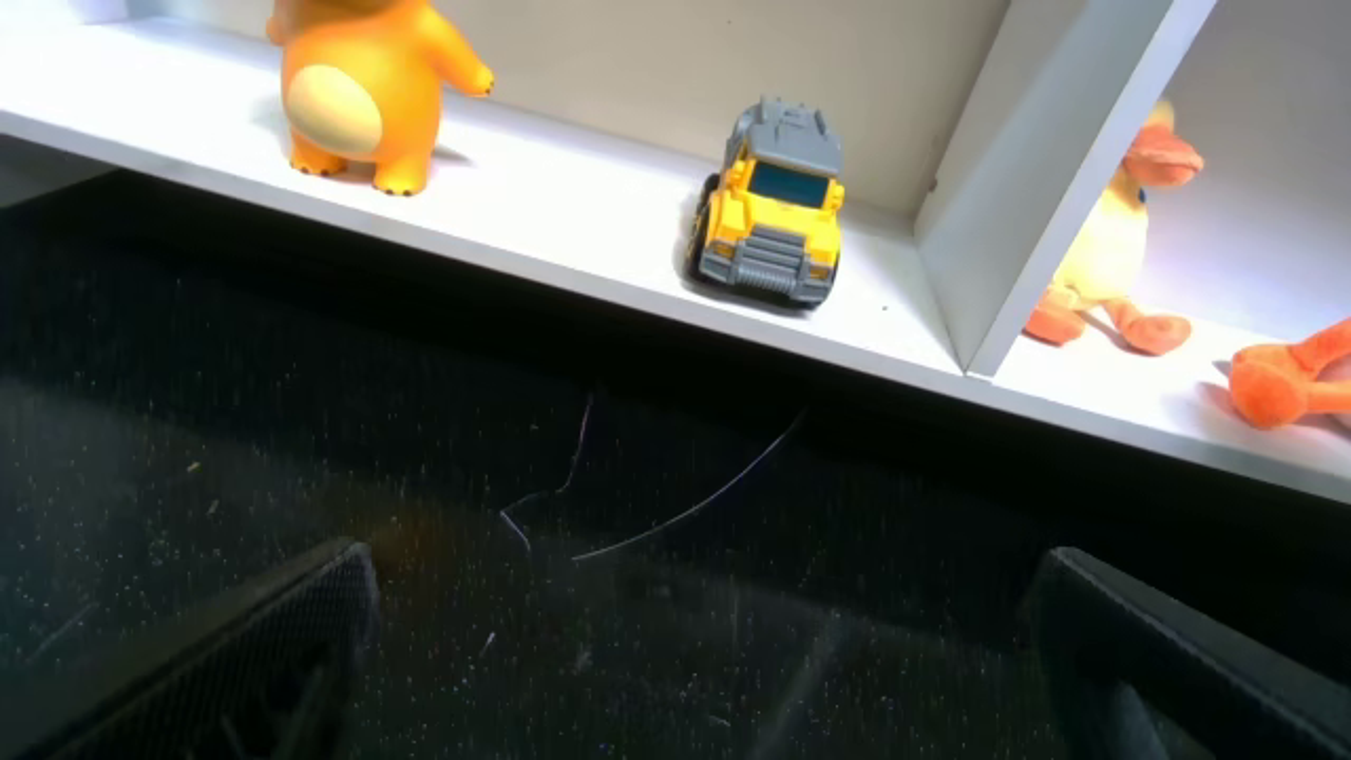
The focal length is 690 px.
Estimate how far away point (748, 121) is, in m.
0.289
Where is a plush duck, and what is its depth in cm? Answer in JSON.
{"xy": [1105, 260], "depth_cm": 33.5}
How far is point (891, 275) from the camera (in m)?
0.364
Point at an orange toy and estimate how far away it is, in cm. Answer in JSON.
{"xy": [372, 55], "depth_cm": 28.5}
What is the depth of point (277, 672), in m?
0.079
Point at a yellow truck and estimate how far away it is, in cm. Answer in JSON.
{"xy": [767, 224], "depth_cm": 27.8}
